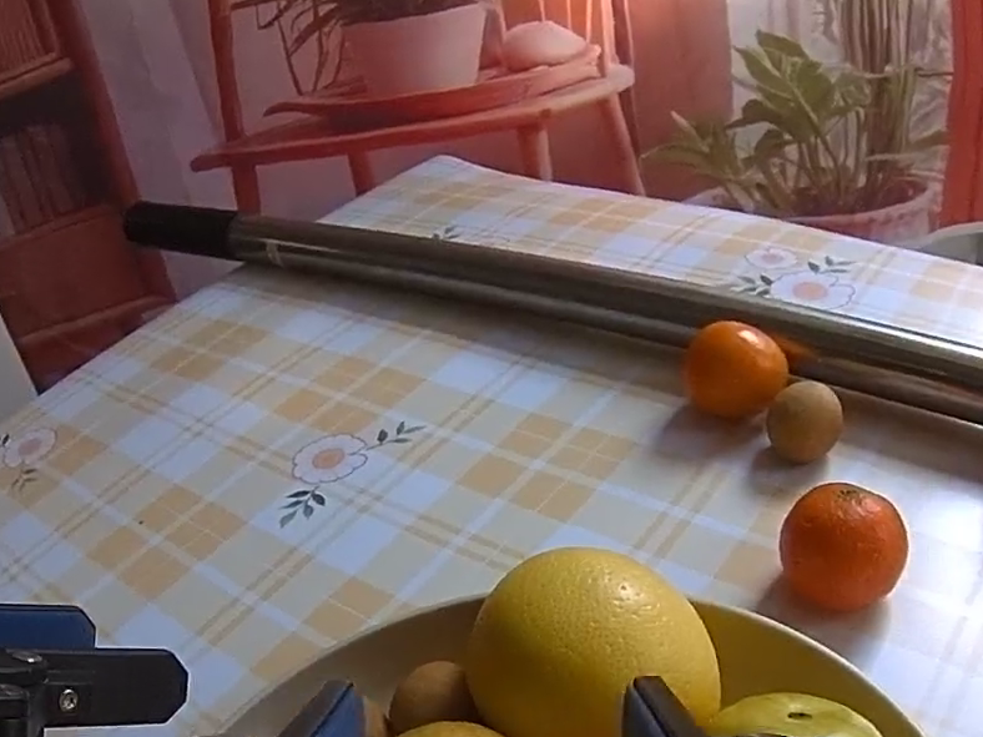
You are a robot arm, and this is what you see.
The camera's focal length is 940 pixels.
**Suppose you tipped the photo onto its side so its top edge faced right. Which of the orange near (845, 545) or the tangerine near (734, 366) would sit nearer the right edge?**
The tangerine

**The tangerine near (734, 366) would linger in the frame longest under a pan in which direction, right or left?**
Right

